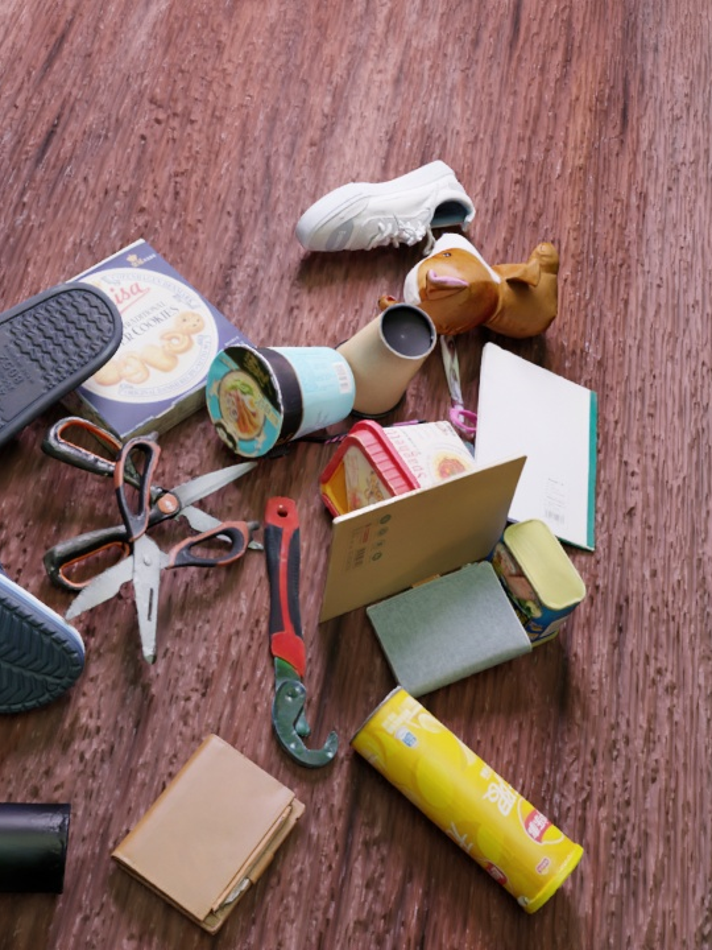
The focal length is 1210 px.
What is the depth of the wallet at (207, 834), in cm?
99.8
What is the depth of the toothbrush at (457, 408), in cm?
131.8
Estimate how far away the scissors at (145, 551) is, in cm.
108.5
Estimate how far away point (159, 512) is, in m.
1.11
